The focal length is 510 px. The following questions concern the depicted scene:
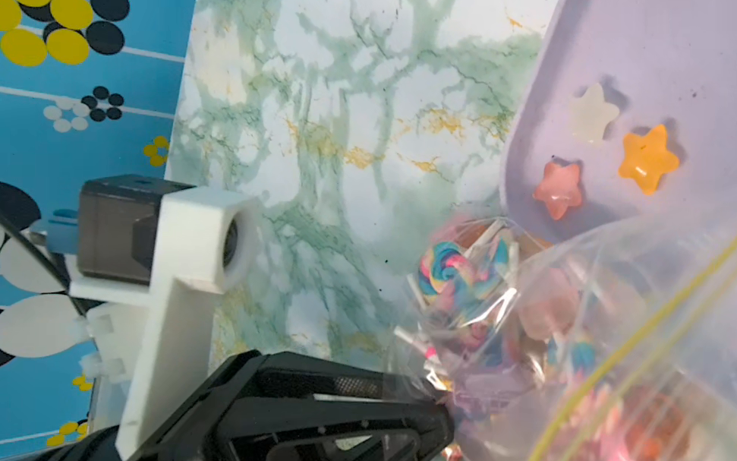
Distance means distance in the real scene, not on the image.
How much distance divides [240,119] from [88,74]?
209 millimetres

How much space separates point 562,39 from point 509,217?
0.069m

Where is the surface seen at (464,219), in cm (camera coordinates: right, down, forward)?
(4.7, -0.5, 23.5)

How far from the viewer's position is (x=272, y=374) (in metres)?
0.229

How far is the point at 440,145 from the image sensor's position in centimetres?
25.2

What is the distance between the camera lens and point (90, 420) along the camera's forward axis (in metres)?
0.712

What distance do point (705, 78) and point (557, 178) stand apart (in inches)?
2.42

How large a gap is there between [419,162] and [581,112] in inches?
3.82

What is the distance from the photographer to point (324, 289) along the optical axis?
1.086 ft

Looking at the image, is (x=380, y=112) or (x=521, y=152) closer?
(x=521, y=152)

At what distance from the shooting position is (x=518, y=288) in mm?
190

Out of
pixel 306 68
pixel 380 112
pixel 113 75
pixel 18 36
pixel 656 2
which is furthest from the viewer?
pixel 113 75

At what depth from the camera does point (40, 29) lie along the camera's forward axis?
519 millimetres

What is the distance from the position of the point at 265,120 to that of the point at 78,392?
481 millimetres

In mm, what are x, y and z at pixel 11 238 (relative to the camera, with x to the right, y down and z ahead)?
(-322, 10, 587)

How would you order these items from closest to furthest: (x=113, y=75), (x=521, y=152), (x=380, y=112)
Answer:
(x=521, y=152) → (x=380, y=112) → (x=113, y=75)

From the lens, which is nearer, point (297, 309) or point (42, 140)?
point (297, 309)

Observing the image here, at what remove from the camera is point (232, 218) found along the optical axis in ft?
0.628

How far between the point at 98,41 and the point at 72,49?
2.1cm

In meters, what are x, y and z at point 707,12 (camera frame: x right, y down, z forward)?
(0.111, -0.068, 0.149)

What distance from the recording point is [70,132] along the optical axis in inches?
22.28

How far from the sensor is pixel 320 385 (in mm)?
225

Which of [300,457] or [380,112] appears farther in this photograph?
[380,112]
